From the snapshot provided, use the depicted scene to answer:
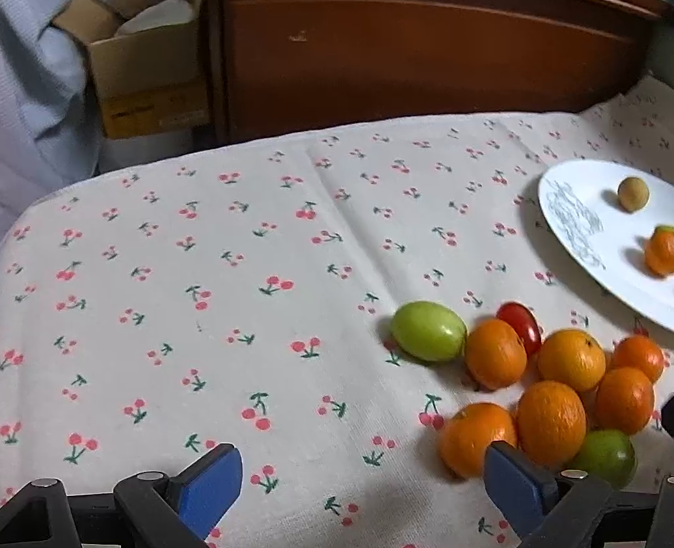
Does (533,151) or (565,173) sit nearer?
(565,173)

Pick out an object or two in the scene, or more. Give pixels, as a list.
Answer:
- orange [476, 438]

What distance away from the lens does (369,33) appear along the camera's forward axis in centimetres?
39.2

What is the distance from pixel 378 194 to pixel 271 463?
0.648ft

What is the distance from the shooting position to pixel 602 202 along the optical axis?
343 mm

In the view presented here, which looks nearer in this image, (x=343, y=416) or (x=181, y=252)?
(x=343, y=416)

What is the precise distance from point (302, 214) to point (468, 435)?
18.0 cm

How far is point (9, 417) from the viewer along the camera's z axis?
189mm

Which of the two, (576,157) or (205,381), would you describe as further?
(576,157)

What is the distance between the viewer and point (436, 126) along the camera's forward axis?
1.328 feet

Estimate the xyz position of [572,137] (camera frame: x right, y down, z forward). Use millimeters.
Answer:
(229, -141, 429)

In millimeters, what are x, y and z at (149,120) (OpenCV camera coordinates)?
(-223, -187, 532)

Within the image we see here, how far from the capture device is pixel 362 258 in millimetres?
279

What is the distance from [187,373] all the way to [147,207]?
13.9 centimetres

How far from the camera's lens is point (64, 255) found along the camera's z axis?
0.887ft

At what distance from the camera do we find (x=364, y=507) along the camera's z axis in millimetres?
175

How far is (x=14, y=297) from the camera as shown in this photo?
0.24 m

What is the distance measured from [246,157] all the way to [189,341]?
0.553 ft
